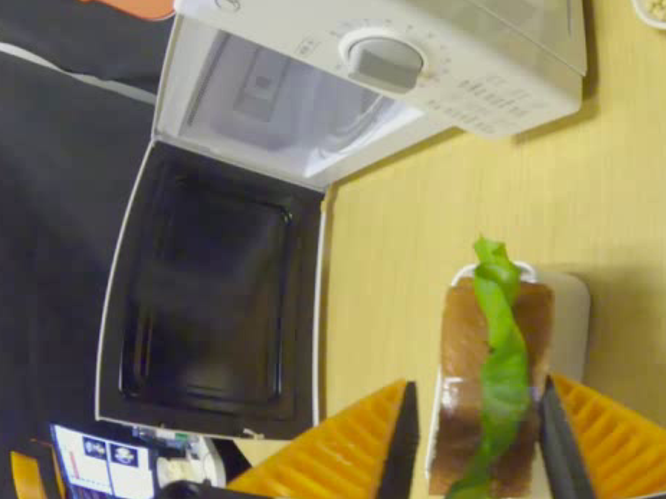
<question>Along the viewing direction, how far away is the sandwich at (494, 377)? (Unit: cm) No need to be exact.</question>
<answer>Maybe 12 cm.</answer>
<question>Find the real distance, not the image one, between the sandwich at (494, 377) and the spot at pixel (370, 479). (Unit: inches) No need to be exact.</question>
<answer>It's about 2 in.</answer>
